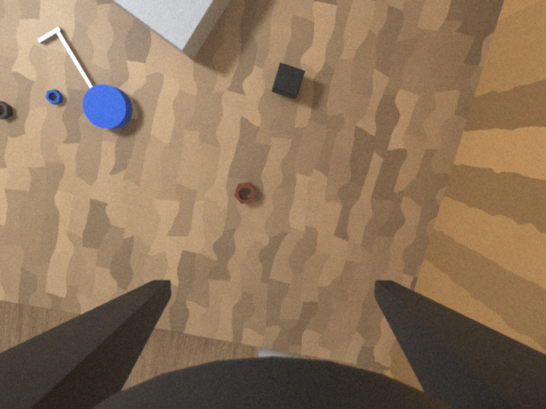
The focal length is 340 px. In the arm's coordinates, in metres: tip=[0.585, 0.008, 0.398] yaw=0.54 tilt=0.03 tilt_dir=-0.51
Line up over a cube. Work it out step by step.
Cube: at (287, 81)
Going straight down, the gripper lands at: (269, 187)
Error right in the image ≈ 0.021 m
Error up in the image ≈ 0.131 m
Image right, in the arm's axes = (cos(yaw), sin(yaw)) = (cos(0.54), sin(0.54)) = (0.858, 0.514)
Image up, in the arm's axes = (-sin(yaw), cos(yaw)) = (-0.514, 0.858)
Move = error right × image right + error up × image up = 0.021 × (0.858, 0.514) + 0.131 × (-0.514, 0.858) = (-0.049, 0.123) m
Target = tip + move = (0.585, 0.008) + (-0.049, 0.123) = (0.536, 0.131) m
Distance to move = √((-0.049)² + 0.123²) = 0.132 m
Lined up before moving (within 0.02 m)? 0.132 ≥ 0.02, so no
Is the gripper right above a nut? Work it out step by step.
Nut: at (240, 198)
Going straight down, the gripper lands at: (269, 187)
Error right in the image ≈ -0.038 m
Error up in the image ≈ -0.012 m
Image right, in the arm's axes = (cos(yaw), sin(yaw)) = (cos(0.54), sin(0.54)) = (0.858, 0.514)
Image up, in the arm's axes = (-sin(yaw), cos(yaw)) = (-0.514, 0.858)
Move = error right × image right + error up × image up = -0.038 × (0.858, 0.514) + (-0.012) × (-0.514, 0.858) = (-0.026, -0.030) m
Target = tip + move = (0.585, 0.008) + (-0.026, -0.030) = (0.559, -0.022) m
Distance to move = √((-0.026)² + (-0.030)²) = 0.040 m
Lined up (within 0.02 m)? 0.040 ≥ 0.02, so no
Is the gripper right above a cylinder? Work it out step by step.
Cylinder: at (107, 107)
Going straight down, the gripper lands at: (269, 187)
Error right in the image ≈ -0.198 m
Error up in the image ≈ 0.102 m
Image right, in the arm's axes = (cos(yaw), sin(yaw)) = (cos(0.54), sin(0.54)) = (0.858, 0.514)
Image up, in the arm's axes = (-sin(yaw), cos(yaw)) = (-0.514, 0.858)
Move = error right × image right + error up × image up = -0.198 × (0.858, 0.514) + 0.102 × (-0.514, 0.858) = (-0.222, -0.014) m
Target = tip + move = (0.585, 0.008) + (-0.222, -0.014) = (0.363, -0.006) m
Distance to move = √((-0.222)² + (-0.014)²) = 0.222 m
Lined up (within 0.02 m)? 0.222 ≥ 0.02, so no
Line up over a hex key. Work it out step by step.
Hex key: at (70, 51)
Going straight down, the gripper lands at: (269, 187)
Error right in the image ≈ -0.243 m
Error up in the image ≈ 0.168 m
Image right, in the arm's axes = (cos(yaw), sin(yaw)) = (cos(0.54), sin(0.54)) = (0.858, 0.514)
Image up, in the arm's axes = (-sin(yaw), cos(yaw)) = (-0.514, 0.858)
Move = error right × image right + error up × image up = -0.243 × (0.858, 0.514) + 0.168 × (-0.514, 0.858) = (-0.295, 0.019) m
Target = tip + move = (0.585, 0.008) + (-0.295, 0.019) = (0.290, 0.027) m
Distance to move = √((-0.295)² + 0.019²) = 0.296 m
Lined up before moving (within 0.02 m)? 0.296 ≥ 0.02, so no
